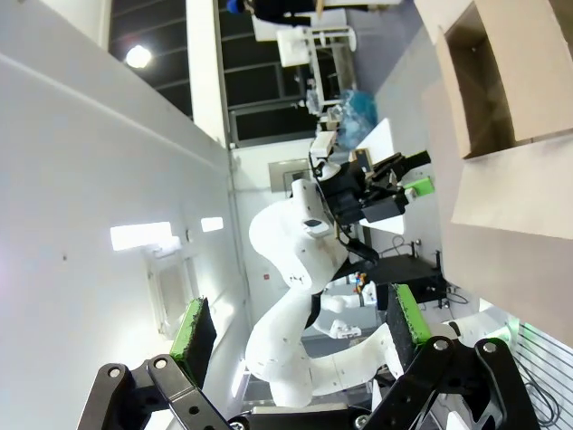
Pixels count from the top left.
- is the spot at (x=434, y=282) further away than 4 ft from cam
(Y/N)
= Y
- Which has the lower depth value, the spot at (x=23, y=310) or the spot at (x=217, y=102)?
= spot at (x=23, y=310)
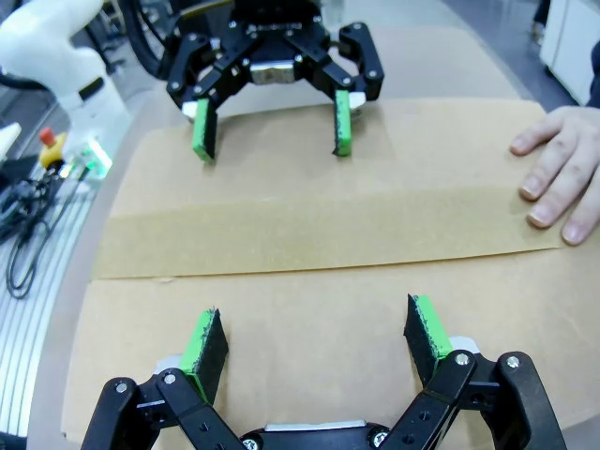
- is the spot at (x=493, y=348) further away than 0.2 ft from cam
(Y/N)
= Y
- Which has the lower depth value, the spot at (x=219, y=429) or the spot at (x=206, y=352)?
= spot at (x=219, y=429)
